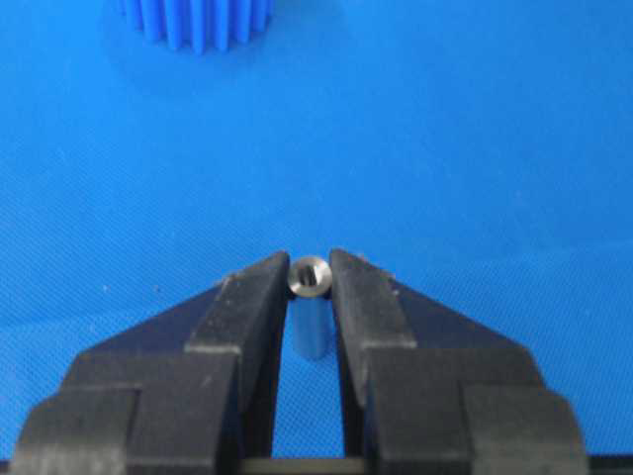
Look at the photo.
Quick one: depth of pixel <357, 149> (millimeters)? Somewhere near 240 mm.
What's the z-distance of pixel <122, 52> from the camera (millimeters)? Roughly 257 mm from the viewpoint.
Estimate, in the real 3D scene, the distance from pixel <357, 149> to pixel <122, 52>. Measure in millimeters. roughly 103 mm
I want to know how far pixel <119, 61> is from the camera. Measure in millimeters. I'd say 255 mm.
